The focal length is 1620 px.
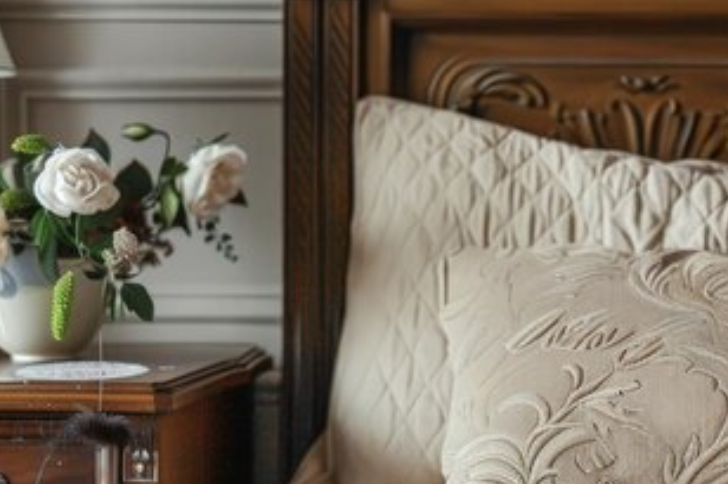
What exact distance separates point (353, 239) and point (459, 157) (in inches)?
7.5

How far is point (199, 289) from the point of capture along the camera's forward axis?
8.55 feet

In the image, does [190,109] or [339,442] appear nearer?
[339,442]

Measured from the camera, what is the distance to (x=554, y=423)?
1690mm

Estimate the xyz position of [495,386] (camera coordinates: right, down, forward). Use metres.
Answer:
(0.15, 0.16, 1.79)

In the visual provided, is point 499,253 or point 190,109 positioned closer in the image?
point 499,253

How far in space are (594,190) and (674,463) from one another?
0.66m

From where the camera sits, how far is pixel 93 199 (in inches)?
80.2

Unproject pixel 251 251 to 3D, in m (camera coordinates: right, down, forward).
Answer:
(-0.18, 0.02, 2.60)

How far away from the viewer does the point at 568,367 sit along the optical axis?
5.77 ft

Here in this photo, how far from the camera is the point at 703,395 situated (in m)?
1.67

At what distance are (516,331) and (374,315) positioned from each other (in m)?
0.39

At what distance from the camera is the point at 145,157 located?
2.62m

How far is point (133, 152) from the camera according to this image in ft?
8.62

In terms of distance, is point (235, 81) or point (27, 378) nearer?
point (27, 378)

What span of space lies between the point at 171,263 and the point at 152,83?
0.94ft

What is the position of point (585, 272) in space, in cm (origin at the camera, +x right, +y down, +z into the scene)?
(26, 4, 192)

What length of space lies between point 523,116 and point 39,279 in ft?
2.52

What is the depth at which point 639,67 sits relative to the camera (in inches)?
95.8

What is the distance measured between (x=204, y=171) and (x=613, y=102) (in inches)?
25.7

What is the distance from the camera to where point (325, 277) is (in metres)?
2.41
